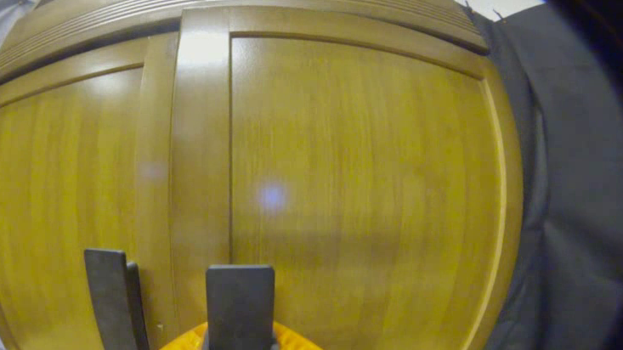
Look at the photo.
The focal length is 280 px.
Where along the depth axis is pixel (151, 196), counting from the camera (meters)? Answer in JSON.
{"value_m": 0.150}
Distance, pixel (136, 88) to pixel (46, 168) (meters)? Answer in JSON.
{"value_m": 0.109}
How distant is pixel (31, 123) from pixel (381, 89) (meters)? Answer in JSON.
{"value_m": 0.290}
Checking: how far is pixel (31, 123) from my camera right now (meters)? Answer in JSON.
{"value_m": 0.143}
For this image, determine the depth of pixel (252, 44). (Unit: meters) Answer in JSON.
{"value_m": 0.162}
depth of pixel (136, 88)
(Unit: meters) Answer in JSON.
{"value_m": 0.163}
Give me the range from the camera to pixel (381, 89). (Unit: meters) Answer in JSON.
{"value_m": 0.175}
